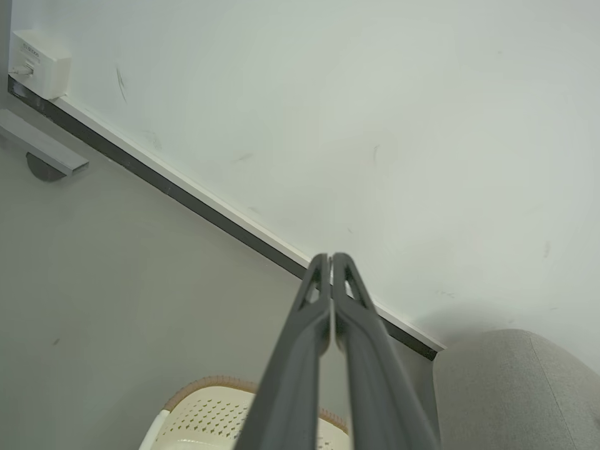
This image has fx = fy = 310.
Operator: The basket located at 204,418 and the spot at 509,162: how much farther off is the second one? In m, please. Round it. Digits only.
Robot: 0.15
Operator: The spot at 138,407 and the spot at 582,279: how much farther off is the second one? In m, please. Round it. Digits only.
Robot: 0.19
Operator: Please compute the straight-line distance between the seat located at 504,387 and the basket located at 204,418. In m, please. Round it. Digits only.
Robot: 0.51
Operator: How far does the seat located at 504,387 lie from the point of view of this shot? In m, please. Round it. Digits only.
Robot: 0.51
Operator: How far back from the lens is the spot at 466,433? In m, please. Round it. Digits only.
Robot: 0.51
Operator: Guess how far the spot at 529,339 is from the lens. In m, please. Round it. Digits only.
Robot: 0.56
